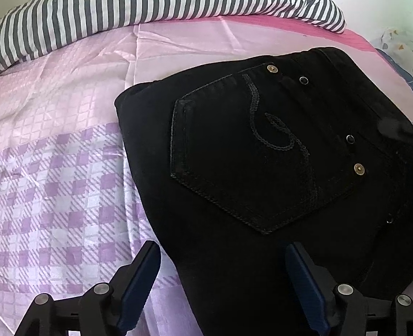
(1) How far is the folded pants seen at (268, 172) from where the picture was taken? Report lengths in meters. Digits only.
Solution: 0.139
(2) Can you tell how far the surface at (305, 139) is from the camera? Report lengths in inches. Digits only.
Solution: 6.0
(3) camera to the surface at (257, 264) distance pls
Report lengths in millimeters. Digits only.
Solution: 111
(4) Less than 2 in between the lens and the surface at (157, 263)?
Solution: No.
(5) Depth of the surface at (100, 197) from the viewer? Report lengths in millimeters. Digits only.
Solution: 145
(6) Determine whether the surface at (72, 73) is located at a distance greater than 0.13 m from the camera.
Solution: Yes.
